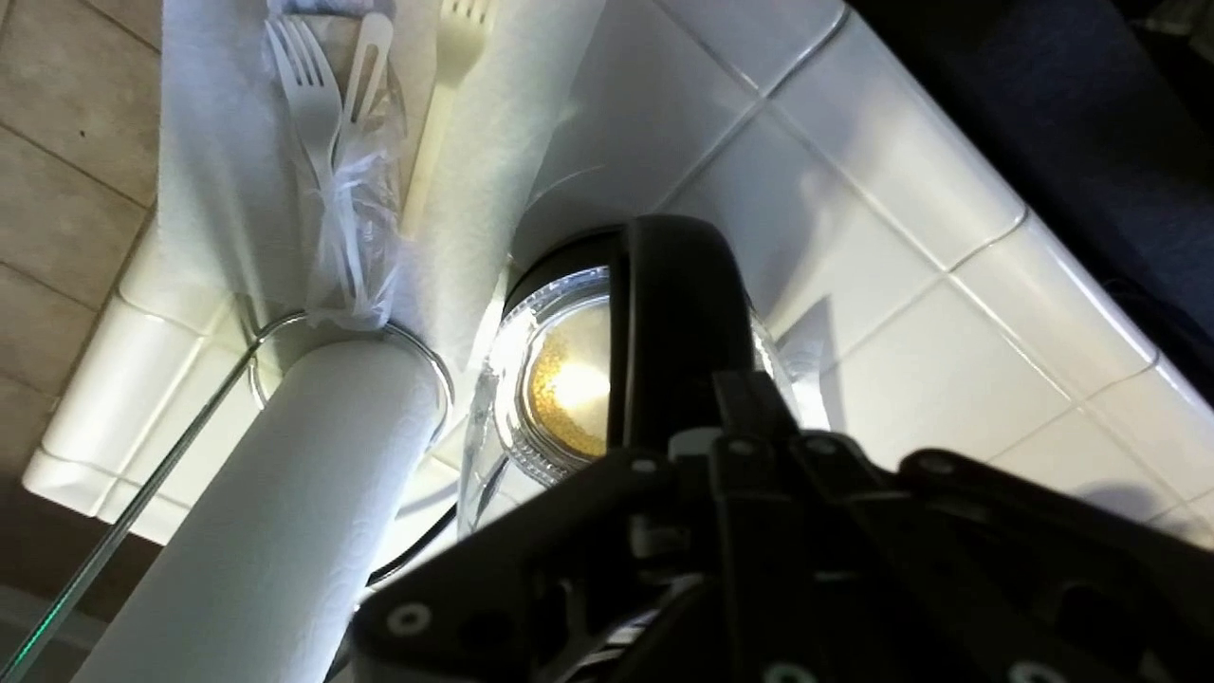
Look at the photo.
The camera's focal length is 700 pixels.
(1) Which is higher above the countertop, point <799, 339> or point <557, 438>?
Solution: Point <557, 438>
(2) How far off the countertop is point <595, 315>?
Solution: About 2.1 inches
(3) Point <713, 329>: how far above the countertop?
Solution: About 6.9 inches
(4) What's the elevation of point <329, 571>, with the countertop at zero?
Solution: About 5.9 inches
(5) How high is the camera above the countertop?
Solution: About 13.5 inches
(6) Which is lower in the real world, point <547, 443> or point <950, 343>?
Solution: Point <950, 343>
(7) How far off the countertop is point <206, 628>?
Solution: About 7.3 inches
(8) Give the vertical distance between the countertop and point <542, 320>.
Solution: About 2.1 inches
